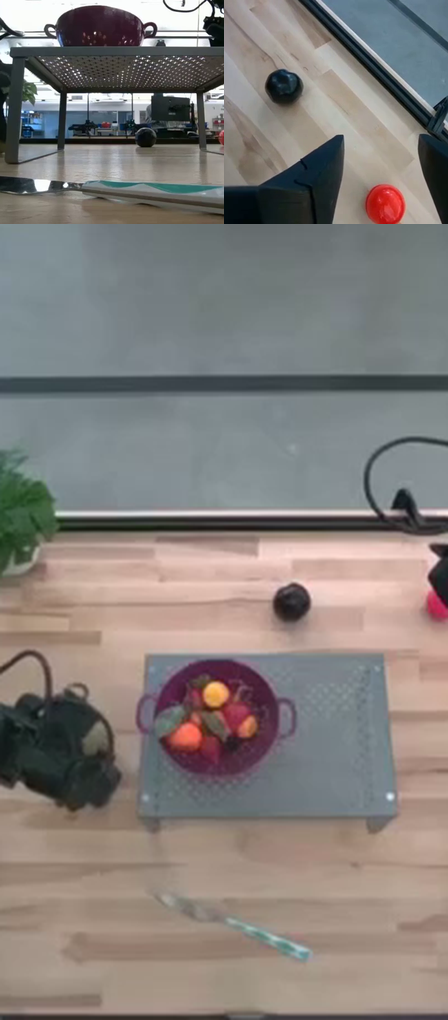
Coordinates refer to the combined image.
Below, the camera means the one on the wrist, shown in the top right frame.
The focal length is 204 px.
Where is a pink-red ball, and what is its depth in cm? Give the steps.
Pixel: (385, 204)
Endpoints: (365, 204), (405, 204)
Size in the image = 405 − 365 = 40 px
True size ≈ 5.5 cm
Depth = focal length × true size / size in the image = 204 × 5.5 / 40 = 28.1 cm
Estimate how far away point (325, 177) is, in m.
0.072
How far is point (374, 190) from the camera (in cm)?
28.9
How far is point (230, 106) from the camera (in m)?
0.335
